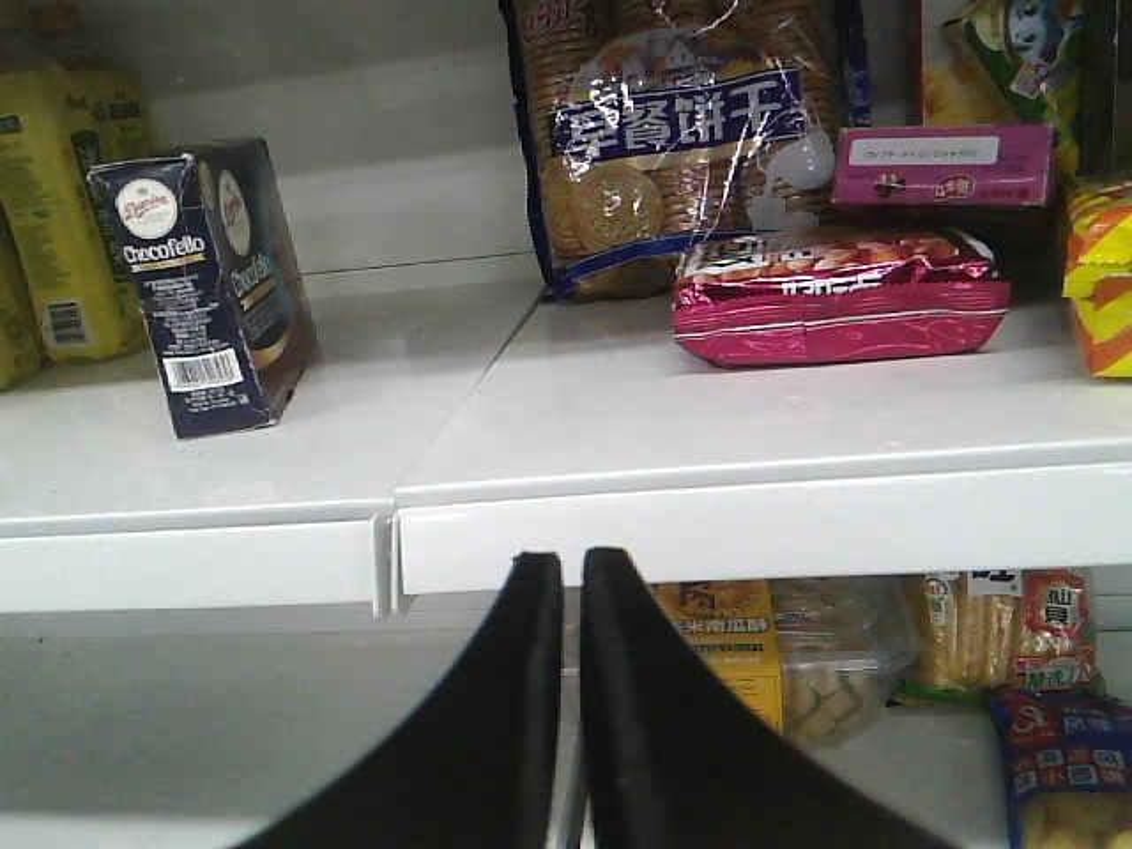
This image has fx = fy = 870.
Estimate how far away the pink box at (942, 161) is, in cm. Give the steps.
True size ≈ 3.3 cm
Endpoints: (942, 128), (942, 204)
Size in the image = 204 - 128 = 76 px
Depth = focal length · true size / size in the image = 870 · 3.3 / 76 = 37.8 cm
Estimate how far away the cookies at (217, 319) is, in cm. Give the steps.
True size ≈ 12.1 cm
Endpoints: (174, 152), (246, 430)
Size in the image = √((246 - 174)² + (430 - 152)²) = 287 px
Depth = focal length · true size / size in the image = 870 · 12.1 / 287 = 36.7 cm
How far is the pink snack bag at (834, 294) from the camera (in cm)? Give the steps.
True size ≈ 12.1 cm
Endpoints: (675, 301), (1009, 287)
Size in the image = √((1009 - 675)² + (301 - 287)²) = 334 px
Depth = focal length · true size / size in the image = 870 · 12.1 / 334 = 31.5 cm
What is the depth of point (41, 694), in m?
0.759
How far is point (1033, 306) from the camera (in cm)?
38.5
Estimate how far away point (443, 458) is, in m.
0.319
